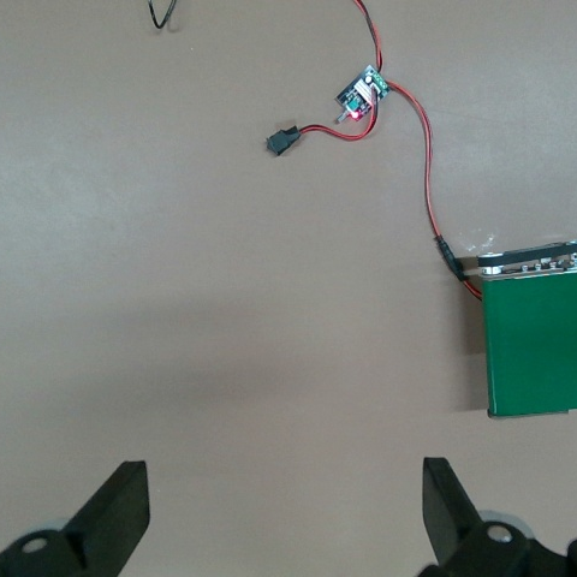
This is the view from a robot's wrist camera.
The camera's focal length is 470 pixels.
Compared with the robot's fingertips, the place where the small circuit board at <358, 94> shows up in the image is higher.
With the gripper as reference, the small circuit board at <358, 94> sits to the right.
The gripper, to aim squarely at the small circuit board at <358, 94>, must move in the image up.
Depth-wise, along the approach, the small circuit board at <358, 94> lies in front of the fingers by 14.4 inches.
